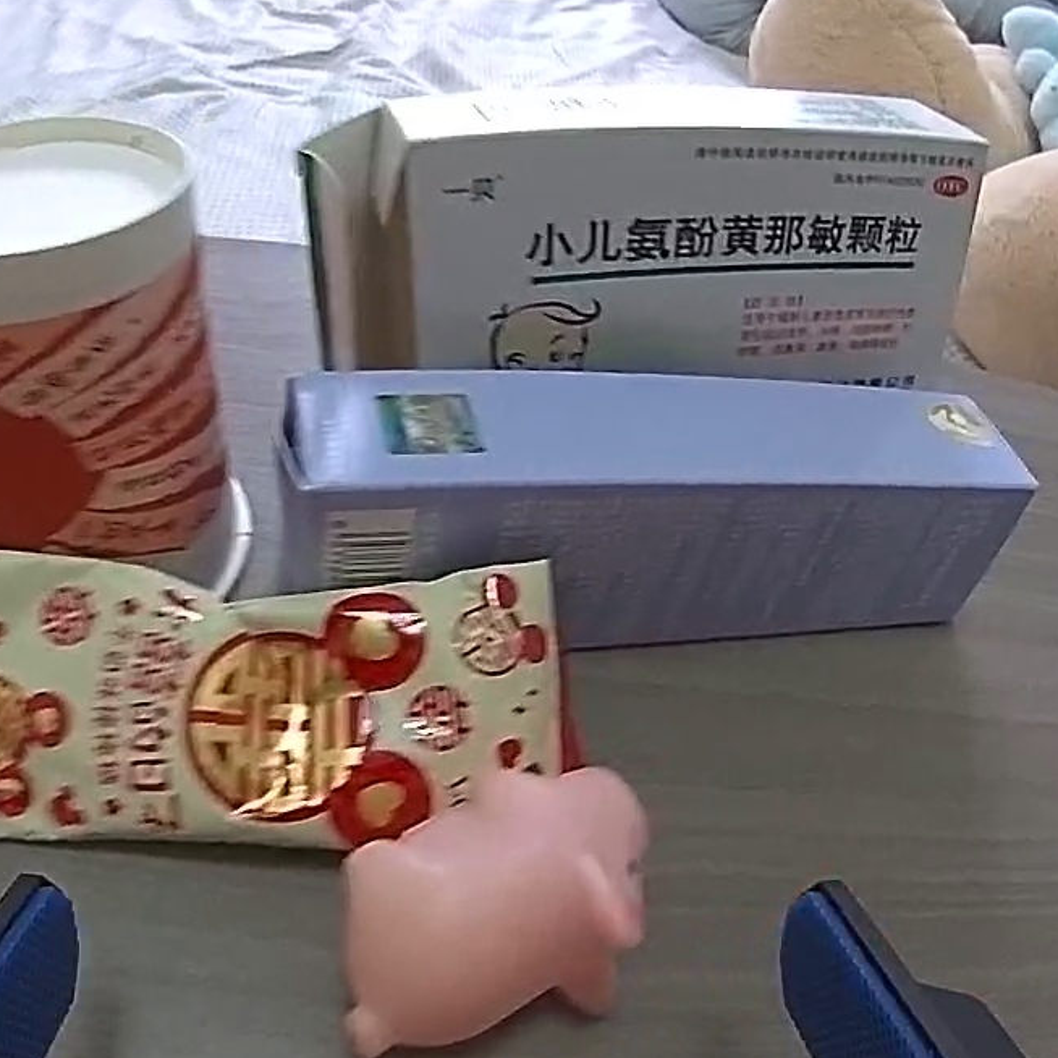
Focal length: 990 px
Looking from the bottom of the picture upward, is the pink pig toy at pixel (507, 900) seen later than the red cup? Answer: No.
Suppose the snack wrapper gets packed so it sits right over the pink pig toy. In the photo, does the snack wrapper move left or right? Answer: Right.
To tow the red cup further from the centre of the photo, which side of it should the rope be tied to, right or left? Answer: Left.
Which side edge of the image is the snack wrapper close to, right or left? Answer: Left.
